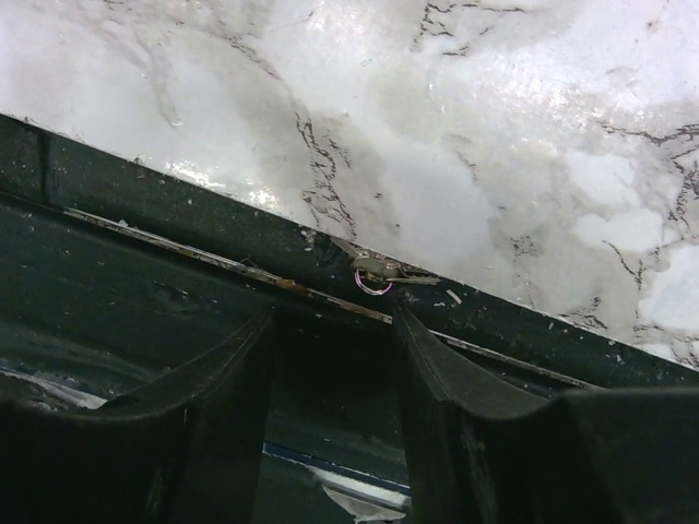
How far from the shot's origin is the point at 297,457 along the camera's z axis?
0.17 meters

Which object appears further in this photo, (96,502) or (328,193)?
(328,193)

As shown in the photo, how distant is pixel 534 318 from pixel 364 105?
0.09m

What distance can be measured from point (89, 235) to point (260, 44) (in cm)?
8.7

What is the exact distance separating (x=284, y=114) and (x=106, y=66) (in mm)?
55

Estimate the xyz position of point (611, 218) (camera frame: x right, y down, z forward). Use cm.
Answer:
(8.1, -1.4, 13.4)

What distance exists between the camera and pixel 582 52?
0.12 m

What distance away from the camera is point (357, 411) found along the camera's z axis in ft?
0.52

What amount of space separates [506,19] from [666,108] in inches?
2.14

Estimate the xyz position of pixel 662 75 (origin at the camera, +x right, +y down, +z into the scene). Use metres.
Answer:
(0.089, -0.054, 0.121)

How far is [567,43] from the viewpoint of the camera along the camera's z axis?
12.0 centimetres

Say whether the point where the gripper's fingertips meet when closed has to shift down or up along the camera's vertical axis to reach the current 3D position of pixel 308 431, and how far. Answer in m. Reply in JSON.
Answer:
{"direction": "down", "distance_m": 0.044}

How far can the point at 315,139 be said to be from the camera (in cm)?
13.1

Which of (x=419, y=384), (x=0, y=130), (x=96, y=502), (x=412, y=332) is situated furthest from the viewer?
(x=0, y=130)

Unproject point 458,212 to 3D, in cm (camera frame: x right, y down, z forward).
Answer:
(3.3, -1.6, 13.5)

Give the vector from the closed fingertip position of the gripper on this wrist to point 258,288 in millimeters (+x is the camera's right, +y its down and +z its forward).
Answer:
(-27, -11, 1)

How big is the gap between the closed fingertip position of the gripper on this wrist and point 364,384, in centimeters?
2.8

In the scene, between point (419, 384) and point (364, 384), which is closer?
point (419, 384)

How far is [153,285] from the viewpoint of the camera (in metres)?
0.15

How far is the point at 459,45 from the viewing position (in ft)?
0.40

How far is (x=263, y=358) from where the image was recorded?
0.419ft

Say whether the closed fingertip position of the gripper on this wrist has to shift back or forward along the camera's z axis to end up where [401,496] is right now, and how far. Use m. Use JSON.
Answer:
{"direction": "forward", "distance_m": 0.018}

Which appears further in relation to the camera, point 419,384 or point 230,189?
point 230,189

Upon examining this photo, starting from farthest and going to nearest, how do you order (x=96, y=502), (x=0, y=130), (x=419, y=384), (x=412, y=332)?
(x=0, y=130)
(x=412, y=332)
(x=419, y=384)
(x=96, y=502)

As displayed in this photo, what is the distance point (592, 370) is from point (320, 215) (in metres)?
0.11

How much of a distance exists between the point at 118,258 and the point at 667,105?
180 mm

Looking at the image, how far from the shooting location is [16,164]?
0.15m
